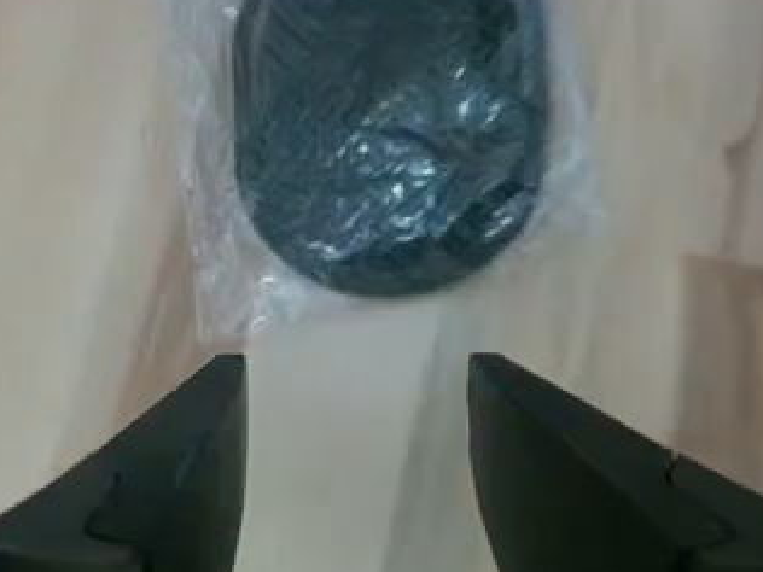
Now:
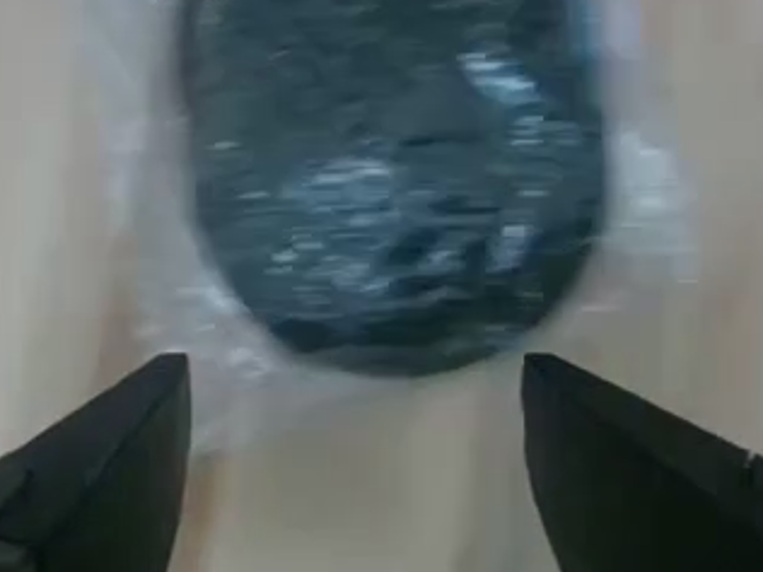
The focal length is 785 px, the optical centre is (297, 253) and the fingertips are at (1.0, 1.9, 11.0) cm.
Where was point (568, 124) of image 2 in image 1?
[513, 114]
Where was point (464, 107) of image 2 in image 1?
[436, 97]
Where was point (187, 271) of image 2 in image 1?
[228, 212]
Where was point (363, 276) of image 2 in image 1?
[355, 221]
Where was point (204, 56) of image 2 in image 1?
[253, 55]
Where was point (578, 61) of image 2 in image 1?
[527, 68]
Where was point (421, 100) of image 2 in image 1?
[405, 90]
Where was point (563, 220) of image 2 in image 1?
[506, 186]
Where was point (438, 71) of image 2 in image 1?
[419, 69]
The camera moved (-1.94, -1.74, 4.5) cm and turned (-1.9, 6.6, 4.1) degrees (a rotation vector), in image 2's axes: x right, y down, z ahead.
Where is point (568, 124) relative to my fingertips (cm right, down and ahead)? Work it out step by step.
Same point in image 1: (513, 114)
Lens distortion: small
Corrected for the turn = (513, 114) rotated by (1.9, -6.6, -4.1) degrees = (408, 79)
Disparity in x = 408 - 568 = -160 px
Pixels from centre = 408 - 297 = 111 px
Depth = (focal length * move right - pixels from centre * move ahead) / disparity = (785 * (-1.94) - 111 * 4.5) / (-160) = (-1522.9 - 499.5) / (-160) = -2022.4 / (-160) = 12.6 cm
Right of the camera = (x - centre x) * depth / focal length = (568 - 297) * 12.6 / 785 = 4.3 cm
Down from the camera = (y - centre y) * depth / focal length = (124 - 253) * 12.6 / 785 = -2.1 cm
From the fingertips = (right, down, depth) - fingertips = (4.3, -2.1, 12.6) - (1.0, 1.9, 11.0) = (3.3, -4.0, 1.6) cm
Between the fingers? no
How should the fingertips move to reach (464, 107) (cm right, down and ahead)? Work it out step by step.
Same point in image 1: (436, 97)
Lens distortion: small
Corrected for the turn = (436, 97) rotated by (1.9, -6.6, -4.1) degrees = (333, 66)
Disparity in x = 333 - 464 = -131 px
Pixels from centre = 333 - 297 = 36 px
Depth = (focal length * move right - pixels from centre * move ahead) / disparity = (785 * (-1.94) - 36 * 4.5) / (-131) = (-1522.9 - 162) / (-131) = -1684.9 / (-131) = 12.9 cm
Right of the camera = (x - centre x) * depth / focal length = (464 - 297) * 12.9 / 785 = 2.7 cm
Down from the camera = (y - centre y) * depth / focal length = (107 - 253) * 12.9 / 785 = -2.4 cm
From the fingertips = (right, down, depth) - fingertips = (2.7, -2.4, 12.9) - (1.0, 1.9, 11.0) = (1.7, -4.3, 1.9) cm
Between the fingers? no
